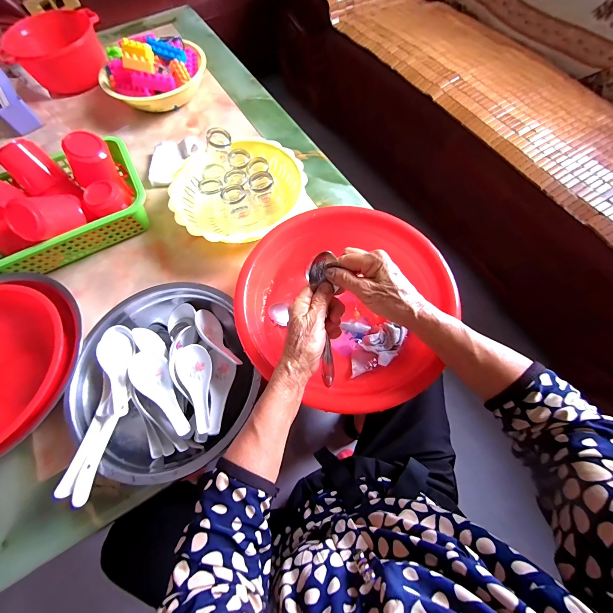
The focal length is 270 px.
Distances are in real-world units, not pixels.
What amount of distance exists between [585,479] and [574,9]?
1.286 meters

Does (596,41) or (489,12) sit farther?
(489,12)

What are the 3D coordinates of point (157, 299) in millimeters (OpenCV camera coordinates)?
(-237, -12, 427)

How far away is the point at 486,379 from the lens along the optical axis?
0.288m

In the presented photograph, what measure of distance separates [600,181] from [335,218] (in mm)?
648

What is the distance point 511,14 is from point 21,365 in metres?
1.581

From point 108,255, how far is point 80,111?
504mm

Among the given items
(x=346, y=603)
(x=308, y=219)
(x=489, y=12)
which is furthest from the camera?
(x=489, y=12)

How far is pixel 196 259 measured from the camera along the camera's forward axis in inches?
20.54

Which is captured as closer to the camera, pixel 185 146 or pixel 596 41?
pixel 185 146

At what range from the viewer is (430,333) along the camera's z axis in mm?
292

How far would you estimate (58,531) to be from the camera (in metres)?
0.356

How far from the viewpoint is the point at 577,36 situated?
2.516ft

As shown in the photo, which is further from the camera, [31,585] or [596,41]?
[31,585]

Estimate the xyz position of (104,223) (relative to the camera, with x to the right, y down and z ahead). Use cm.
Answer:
(-36.2, -14.9, 48.1)

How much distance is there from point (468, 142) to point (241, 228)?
0.669 m

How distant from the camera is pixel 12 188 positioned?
47.6cm

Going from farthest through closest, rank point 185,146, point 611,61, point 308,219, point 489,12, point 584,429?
point 489,12 → point 611,61 → point 185,146 → point 308,219 → point 584,429

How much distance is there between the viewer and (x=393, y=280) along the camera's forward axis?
0.947ft

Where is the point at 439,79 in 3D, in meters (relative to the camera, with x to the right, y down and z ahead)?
(0.385, -0.656, 0.775)

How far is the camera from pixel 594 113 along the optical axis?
69.9 centimetres

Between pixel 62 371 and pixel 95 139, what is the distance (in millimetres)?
399

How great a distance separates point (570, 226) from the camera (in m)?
0.610
